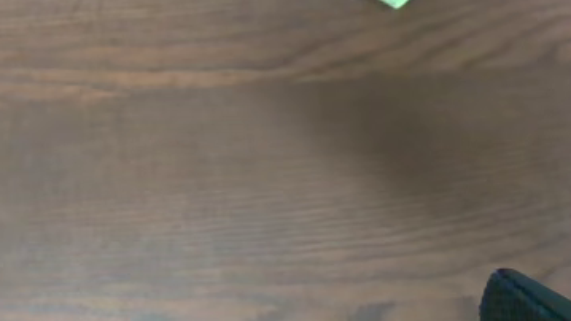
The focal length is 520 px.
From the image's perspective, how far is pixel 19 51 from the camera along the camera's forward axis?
42.8 centimetres

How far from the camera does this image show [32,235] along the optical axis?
1.244 feet

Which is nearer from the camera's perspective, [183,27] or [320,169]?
[320,169]

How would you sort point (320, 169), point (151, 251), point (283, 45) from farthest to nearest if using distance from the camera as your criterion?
point (283, 45)
point (320, 169)
point (151, 251)

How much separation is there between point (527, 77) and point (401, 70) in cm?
10.3

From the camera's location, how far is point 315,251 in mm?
390

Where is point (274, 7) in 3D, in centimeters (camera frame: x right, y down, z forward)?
(-1.0, -13.8, 45.6)

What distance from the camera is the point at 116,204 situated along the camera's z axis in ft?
1.283

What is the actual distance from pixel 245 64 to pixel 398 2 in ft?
0.470

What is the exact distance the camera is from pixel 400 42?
451 millimetres

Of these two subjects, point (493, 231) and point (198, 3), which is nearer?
point (493, 231)

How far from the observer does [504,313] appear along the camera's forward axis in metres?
0.095

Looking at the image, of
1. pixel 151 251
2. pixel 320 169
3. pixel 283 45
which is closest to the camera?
pixel 151 251

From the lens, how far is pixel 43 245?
0.377 m

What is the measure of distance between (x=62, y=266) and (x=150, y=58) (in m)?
0.184

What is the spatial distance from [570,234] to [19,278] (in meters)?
0.406

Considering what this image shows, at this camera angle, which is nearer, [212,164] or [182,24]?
[212,164]

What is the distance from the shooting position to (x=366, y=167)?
0.413m

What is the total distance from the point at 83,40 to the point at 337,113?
231 mm

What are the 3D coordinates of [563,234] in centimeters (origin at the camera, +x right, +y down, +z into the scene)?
(20.2, 5.3, 40.6)

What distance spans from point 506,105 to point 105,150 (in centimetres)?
32.7

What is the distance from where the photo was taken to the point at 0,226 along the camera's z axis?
0.380m

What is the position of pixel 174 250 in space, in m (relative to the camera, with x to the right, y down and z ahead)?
(-0.083, 0.066, 0.383)
